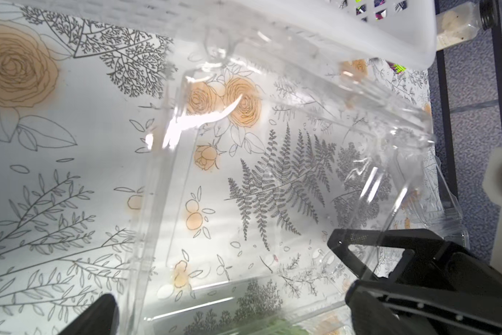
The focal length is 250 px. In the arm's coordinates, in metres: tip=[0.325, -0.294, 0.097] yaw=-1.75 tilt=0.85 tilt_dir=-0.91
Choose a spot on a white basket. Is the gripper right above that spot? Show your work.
White basket: at (258, 0)
Where the gripper would land: (158, 261)
Offset right in the picture ≈ -0.011 m (measured in the arm's xy plane; from this camera angle, the point appears right of the landing spot)
Offset up in the picture ≈ 0.096 m
Picture right, in the arm's axes = (cos(yaw), sin(yaw)) = (cos(-1.75), sin(-1.75)) = (-0.178, -0.984)
Picture up, in the arm's axes = (-sin(yaw), cos(yaw)) = (0.984, -0.178)
Move = offset right · picture right + offset up · picture up = -0.011 · (-0.178, -0.984) + 0.096 · (0.984, -0.178) = (0.096, -0.006) m
Target = tip + move = (0.325, -0.294) + (0.096, -0.006) = (0.421, -0.300) m
Distance to move = √(0.096² + (-0.006)²) = 0.096 m
Lined up (within 0.02 m)? 0.096 ≥ 0.02, so no
